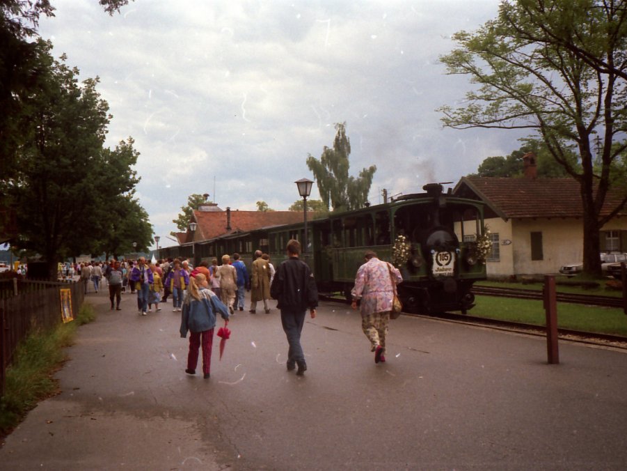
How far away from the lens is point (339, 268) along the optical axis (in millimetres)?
21432

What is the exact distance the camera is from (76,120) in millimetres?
22758

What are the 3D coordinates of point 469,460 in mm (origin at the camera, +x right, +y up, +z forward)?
(1159, -1670, 5044)

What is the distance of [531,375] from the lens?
833 cm

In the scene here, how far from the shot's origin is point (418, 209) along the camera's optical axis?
57.1 ft

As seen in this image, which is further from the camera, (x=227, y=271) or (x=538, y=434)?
(x=227, y=271)

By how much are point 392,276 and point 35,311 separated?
21.2 feet

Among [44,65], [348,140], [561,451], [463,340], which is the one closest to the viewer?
[561,451]

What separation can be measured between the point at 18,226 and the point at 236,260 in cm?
857

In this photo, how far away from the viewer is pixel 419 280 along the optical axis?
16.9 meters

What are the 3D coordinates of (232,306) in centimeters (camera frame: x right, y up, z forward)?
(-234, -205, 1943)

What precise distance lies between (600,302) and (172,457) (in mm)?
15533

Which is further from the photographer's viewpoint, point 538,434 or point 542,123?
point 542,123

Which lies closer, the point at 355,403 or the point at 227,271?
the point at 355,403

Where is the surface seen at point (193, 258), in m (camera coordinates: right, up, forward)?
(-8.66, -1.68, 48.57)

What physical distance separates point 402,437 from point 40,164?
61.4 feet

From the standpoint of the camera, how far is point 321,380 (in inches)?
336

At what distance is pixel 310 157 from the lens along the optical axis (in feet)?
210

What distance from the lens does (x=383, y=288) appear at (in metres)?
10.0

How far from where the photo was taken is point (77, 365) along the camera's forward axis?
10531 mm

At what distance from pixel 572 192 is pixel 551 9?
18726mm

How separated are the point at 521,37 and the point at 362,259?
31.1 ft

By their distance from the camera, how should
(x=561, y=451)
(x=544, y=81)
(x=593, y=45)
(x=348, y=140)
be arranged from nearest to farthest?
1. (x=561, y=451)
2. (x=593, y=45)
3. (x=544, y=81)
4. (x=348, y=140)
